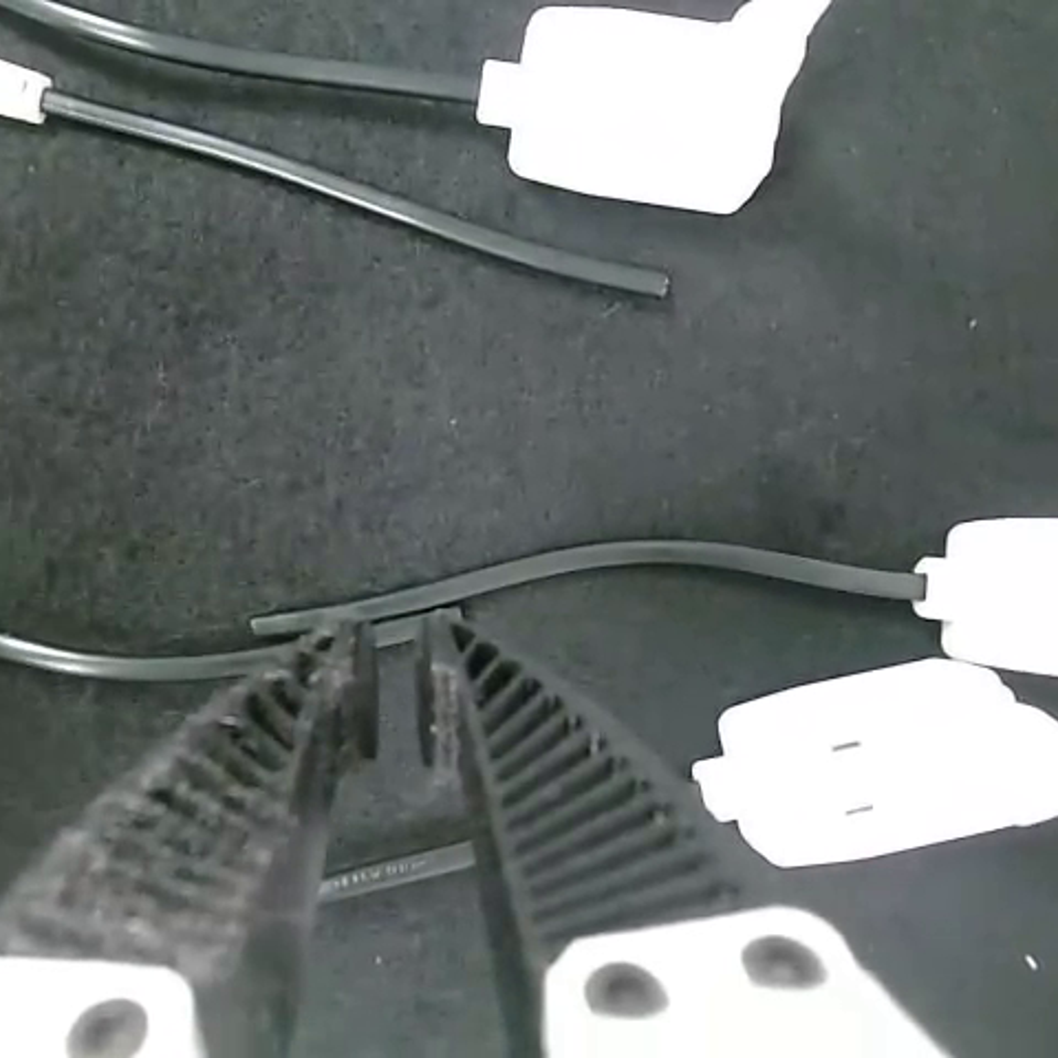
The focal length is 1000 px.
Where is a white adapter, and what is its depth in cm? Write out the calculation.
Location: (915, 754)
Edges: (918, 661), (938, 843)
Size in the image = sqrt((938 - 918)^2 + (843 - 661)^2) = 183 px
True size: about 3.3 cm
Depth = focal length * true size / size in the image = 1000 * 3.3 / 183 = 18.0 cm
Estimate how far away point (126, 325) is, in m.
0.202
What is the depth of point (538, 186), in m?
0.203
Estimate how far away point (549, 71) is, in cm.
19.0
